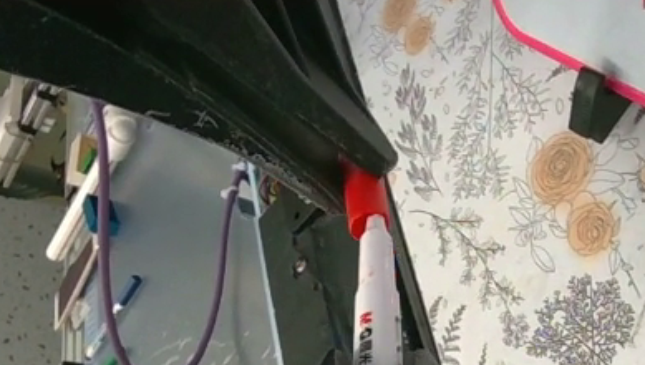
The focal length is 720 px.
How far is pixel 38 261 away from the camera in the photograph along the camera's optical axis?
98.53 inches

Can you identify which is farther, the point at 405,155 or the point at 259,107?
the point at 405,155

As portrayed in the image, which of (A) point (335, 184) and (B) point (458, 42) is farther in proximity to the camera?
(B) point (458, 42)

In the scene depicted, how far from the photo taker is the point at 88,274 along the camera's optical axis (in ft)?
3.021

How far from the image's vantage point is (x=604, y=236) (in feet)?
1.100

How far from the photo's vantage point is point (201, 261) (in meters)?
0.682

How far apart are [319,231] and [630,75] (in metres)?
0.272

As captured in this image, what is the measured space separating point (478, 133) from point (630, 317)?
0.155m

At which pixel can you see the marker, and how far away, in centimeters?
(368, 317), 14.9 centimeters

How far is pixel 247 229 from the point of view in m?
0.622

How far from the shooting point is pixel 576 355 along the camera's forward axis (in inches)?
12.86

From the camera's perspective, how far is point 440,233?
43.0 centimetres

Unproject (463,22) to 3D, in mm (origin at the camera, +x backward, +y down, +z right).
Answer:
(-472, -102, 92)

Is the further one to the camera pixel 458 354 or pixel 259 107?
pixel 458 354

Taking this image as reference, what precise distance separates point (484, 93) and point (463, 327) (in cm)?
14.2

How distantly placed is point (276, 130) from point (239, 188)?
1.550 feet

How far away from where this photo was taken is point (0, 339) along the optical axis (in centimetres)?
223.5

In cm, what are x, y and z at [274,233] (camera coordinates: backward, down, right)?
(-58.3, 4.2, -3.8)
